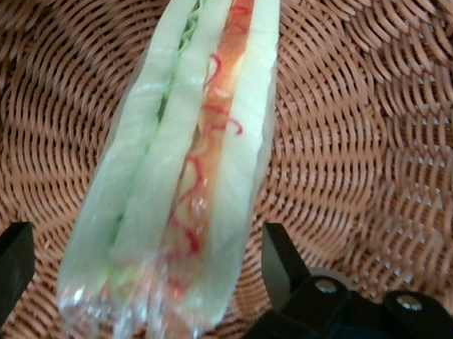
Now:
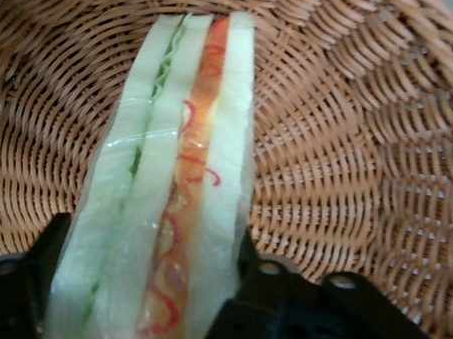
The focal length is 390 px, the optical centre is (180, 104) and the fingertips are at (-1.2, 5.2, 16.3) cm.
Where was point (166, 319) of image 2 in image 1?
[186, 248]
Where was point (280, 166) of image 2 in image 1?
[291, 130]
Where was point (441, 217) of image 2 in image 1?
[441, 185]
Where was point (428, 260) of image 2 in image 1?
[424, 225]
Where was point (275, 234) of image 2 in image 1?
[281, 196]
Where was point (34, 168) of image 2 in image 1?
[49, 120]
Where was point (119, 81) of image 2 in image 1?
[141, 38]
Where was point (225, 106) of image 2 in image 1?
[251, 62]
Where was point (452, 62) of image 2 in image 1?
out of view
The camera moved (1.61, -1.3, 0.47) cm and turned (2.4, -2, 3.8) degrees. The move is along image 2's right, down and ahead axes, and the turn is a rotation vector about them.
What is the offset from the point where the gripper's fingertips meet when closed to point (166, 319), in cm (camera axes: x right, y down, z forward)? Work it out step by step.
Match in image 1: (186, 248)
Lens distortion: small
Corrected for the turn = (186, 248) rotated by (-2.4, 2, -3.8) degrees = (210, 266)
Parallax in y = 266 - 319 = -53 px
Pixels from centre = 266 - 104 = 162 px
Depth = (focal length * move down - pixels from centre * move ahead) / parallax = (390 * (-1.3) - 162 * 0.47) / (-53) = (-507 - 76.14) / (-53) = -583.14 / (-53) = 11.0 cm
Right of the camera = (x - centre x) * depth / focal length = (166 - 180) * 11.0 / 390 = -0.4 cm
Down from the camera = (y - centre y) * depth / focal length = (319 - 104) * 11.0 / 390 = 6.1 cm
Offset = (right, down, depth) - fingertips = (-0.4, 6.1, 11.0) - (-1.2, 5.2, 16.3) = (0.8, 0.9, -5.3) cm
Would closing now pinch that exact spot? no
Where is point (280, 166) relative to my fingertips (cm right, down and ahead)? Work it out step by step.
Match in image 1: (291, 130)
Lens distortion: small
Corrected for the turn = (291, 130) rotated by (-2.4, 2, -3.8) degrees = (308, 139)
Parallax in x = 308 - 280 = 28 px
Pixels from centre = 308 - 180 = 128 px
Depth = (focal length * move right - pixels from centre * move ahead) / parallax = (390 * 1.61 - 128 * 0.47) / 28 = (627.9 - 60.16) / 28 = 567.74 / 28 = 20.3 cm
Right of the camera = (x - centre x) * depth / focal length = (280 - 180) * 20.3 / 390 = 5.2 cm
Down from the camera = (y - centre y) * depth / focal length = (166 - 104) * 20.3 / 390 = 3.2 cm
Offset = (right, down, depth) - fingertips = (5.2, 3.2, 20.3) - (-1.2, 5.2, 16.3) = (6.4, -2.0, 4.0) cm
Would closing now pinch that exact spot? no
